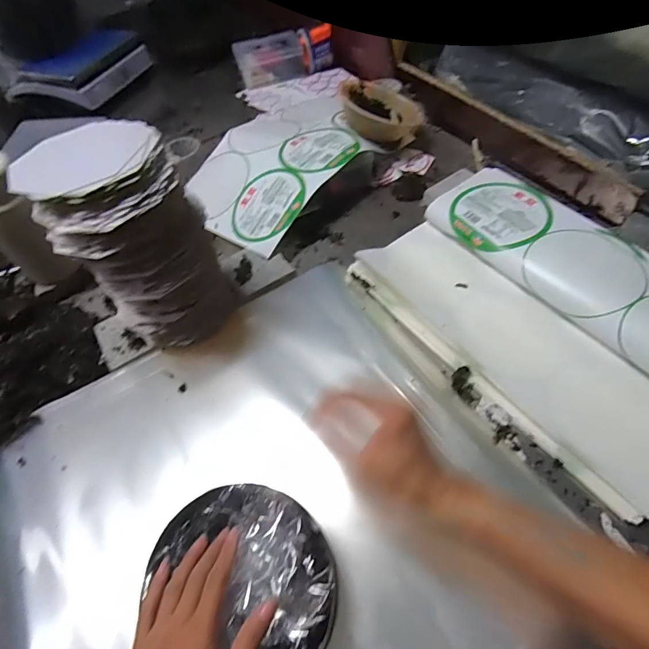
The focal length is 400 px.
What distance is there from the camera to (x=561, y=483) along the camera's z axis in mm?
475

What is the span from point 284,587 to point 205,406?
253 millimetres

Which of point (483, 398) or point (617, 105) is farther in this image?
point (617, 105)

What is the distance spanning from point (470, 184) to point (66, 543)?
81.2 cm

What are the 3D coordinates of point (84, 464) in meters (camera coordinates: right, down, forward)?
(-0.312, 0.182, 0.521)

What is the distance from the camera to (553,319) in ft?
1.89

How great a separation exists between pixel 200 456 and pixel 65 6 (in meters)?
1.40

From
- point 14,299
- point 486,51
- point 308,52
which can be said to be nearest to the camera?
point 14,299

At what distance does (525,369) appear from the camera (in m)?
0.55

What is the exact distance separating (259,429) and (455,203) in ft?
1.66

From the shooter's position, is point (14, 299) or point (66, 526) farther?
point (14, 299)

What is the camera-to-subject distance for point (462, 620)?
0.47 m

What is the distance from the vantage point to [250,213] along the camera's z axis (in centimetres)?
75.8

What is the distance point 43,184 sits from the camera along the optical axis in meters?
0.43

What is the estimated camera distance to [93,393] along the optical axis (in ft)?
1.90

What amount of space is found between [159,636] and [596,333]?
608 millimetres

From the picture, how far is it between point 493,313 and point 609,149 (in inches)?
13.48

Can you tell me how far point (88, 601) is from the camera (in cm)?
45.1

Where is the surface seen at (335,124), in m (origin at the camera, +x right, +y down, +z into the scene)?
(0.022, -0.422, 0.847)

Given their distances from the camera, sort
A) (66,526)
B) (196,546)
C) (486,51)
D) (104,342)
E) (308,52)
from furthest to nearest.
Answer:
(308,52)
(486,51)
(104,342)
(66,526)
(196,546)

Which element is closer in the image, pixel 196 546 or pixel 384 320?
pixel 196 546

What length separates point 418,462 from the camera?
32.1 cm

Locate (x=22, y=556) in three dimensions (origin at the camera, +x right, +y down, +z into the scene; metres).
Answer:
(-0.353, 0.272, 0.470)
